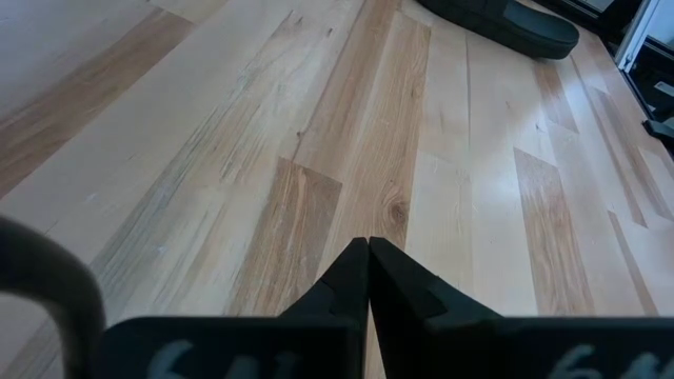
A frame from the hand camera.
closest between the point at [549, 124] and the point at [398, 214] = point at [398, 214]
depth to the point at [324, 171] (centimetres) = 20
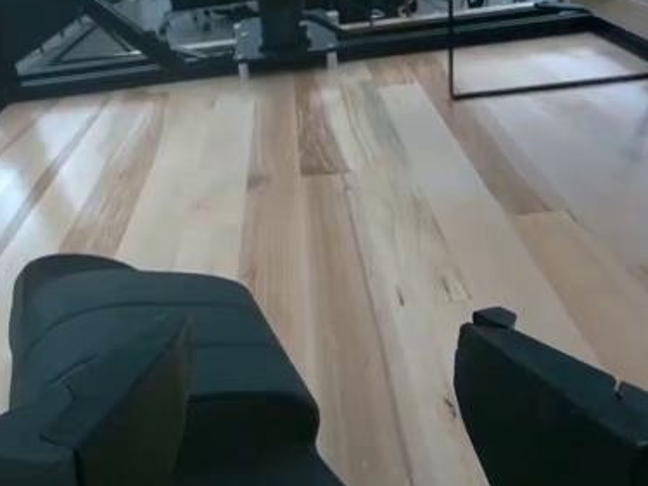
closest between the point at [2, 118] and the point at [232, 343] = point at [232, 343]
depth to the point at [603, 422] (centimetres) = 7
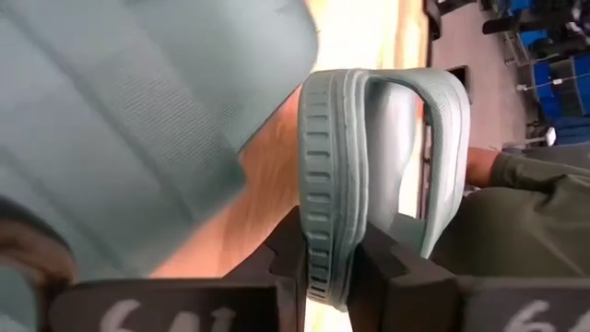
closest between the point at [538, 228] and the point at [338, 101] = point at [338, 101]
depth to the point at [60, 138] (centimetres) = 8
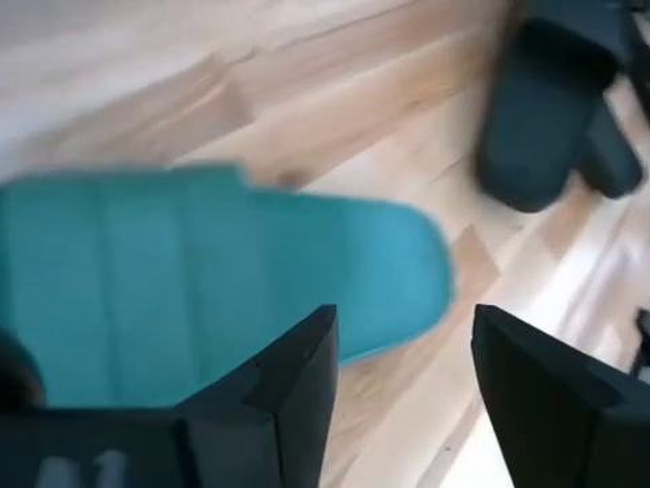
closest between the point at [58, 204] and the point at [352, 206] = point at [58, 204]
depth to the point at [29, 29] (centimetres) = 19
